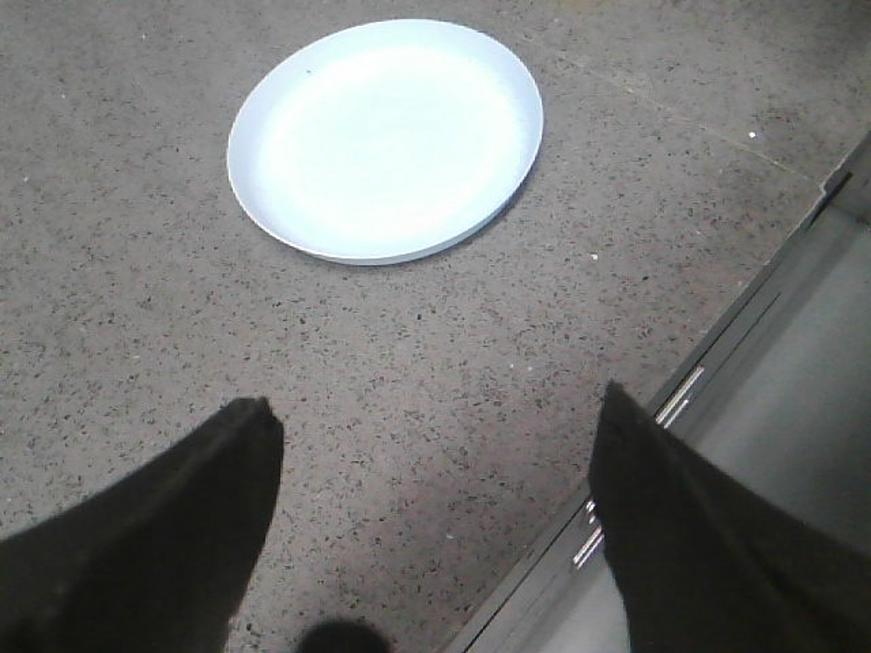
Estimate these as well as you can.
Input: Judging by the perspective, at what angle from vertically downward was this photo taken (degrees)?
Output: 29
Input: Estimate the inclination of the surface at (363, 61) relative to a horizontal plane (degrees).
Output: 33
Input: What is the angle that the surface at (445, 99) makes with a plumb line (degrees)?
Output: 88
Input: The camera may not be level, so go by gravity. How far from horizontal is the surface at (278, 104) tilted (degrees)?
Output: 38
